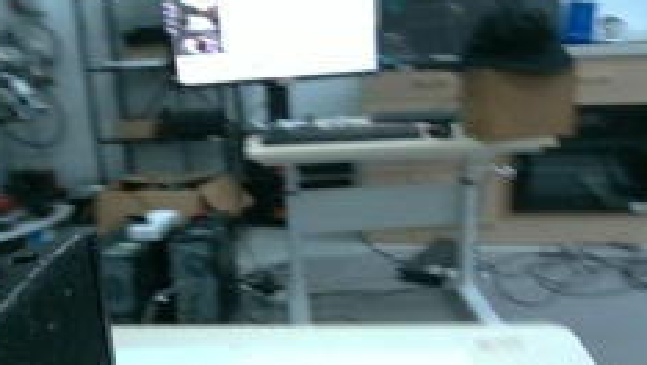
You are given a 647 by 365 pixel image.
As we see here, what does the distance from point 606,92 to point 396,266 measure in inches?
45.34

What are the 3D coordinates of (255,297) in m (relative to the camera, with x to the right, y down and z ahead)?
(-0.247, 0.423, 2.183)

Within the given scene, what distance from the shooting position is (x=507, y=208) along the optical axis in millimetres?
2765

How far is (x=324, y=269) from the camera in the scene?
2525mm

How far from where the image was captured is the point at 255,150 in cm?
157.7

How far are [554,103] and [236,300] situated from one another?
1.21m

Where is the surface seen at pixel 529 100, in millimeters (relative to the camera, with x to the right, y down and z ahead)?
(524, -205, 1538)

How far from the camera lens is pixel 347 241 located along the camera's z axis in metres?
2.87

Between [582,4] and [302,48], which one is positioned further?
[582,4]

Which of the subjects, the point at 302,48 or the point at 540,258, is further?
the point at 540,258

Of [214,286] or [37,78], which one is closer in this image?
[214,286]

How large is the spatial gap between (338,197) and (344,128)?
0.30 m

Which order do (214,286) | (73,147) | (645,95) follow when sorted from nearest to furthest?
(214,286) → (645,95) → (73,147)

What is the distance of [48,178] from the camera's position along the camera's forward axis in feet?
10.94

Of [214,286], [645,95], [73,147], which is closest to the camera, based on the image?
[214,286]

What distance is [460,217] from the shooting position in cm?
205.1

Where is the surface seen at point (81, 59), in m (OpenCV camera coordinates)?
(-1.247, -0.630, 3.162)

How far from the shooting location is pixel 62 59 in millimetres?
3474

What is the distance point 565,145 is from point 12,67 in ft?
8.81

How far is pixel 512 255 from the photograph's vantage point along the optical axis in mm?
2622

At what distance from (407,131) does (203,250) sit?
710mm

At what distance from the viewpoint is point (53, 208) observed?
314.6 cm

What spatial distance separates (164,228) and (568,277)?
1.56 metres
